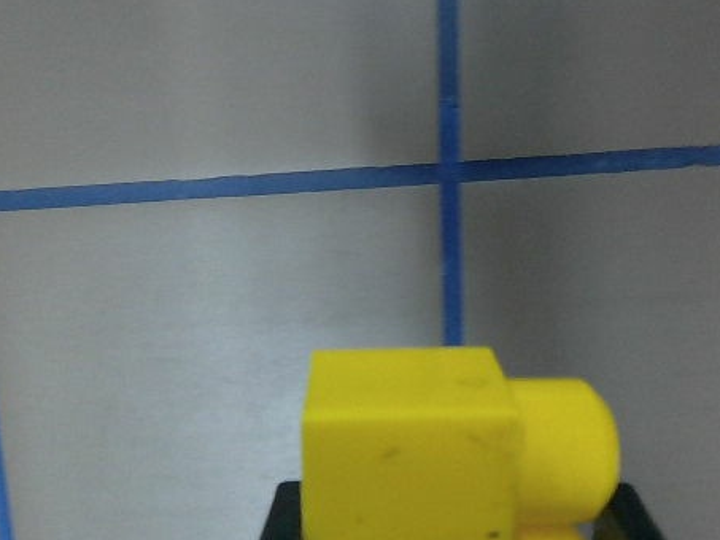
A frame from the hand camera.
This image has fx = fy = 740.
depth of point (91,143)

Somewhere near 36.6 centimeters.

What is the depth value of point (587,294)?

That's 36.6 centimeters.

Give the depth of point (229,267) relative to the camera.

37.4 centimeters.

